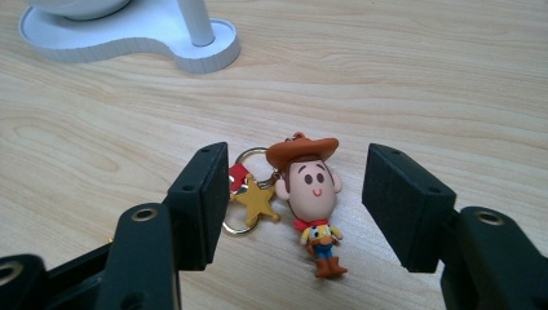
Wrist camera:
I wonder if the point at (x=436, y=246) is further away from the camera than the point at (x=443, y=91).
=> No
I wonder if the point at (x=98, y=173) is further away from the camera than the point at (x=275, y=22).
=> No
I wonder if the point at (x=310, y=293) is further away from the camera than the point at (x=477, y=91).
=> No
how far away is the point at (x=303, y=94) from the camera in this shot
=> The point at (x=303, y=94) sits about 8.4 inches away.
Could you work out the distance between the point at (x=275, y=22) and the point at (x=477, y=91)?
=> About 7.2 inches.
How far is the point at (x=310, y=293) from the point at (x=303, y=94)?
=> About 5.4 inches.
